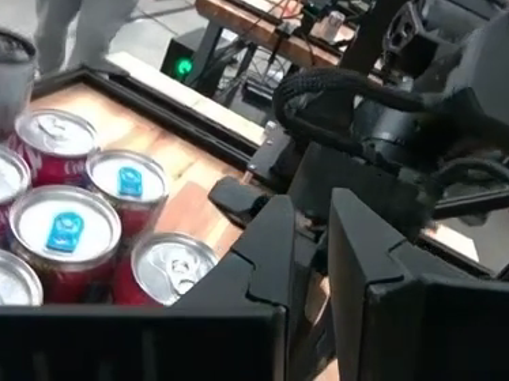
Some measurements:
Check whether the Coca-Cola can @ 64,223 measures more than 30 millimetres from side to side.
Yes
Estimate the distance that separates the Coca-Cola can @ 64,223 and the red can @ 52,140.
89 millimetres
Is the red can @ 52,140 or is the Coca-Cola can @ 64,223 the farther one from the camera?
The red can
